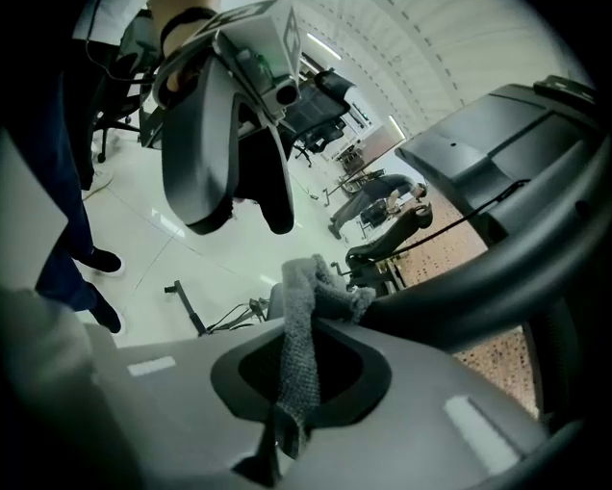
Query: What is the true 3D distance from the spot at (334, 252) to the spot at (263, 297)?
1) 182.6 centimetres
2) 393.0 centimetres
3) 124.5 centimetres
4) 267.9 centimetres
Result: 3
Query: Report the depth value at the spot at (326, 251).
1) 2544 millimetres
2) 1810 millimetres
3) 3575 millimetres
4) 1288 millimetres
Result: 2
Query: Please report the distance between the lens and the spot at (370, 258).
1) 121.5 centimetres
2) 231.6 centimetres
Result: 1
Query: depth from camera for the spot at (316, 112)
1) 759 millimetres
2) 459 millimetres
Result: 1
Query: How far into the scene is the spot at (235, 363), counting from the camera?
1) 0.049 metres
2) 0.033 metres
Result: 1
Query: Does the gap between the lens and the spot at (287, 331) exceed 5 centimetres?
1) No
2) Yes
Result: 2
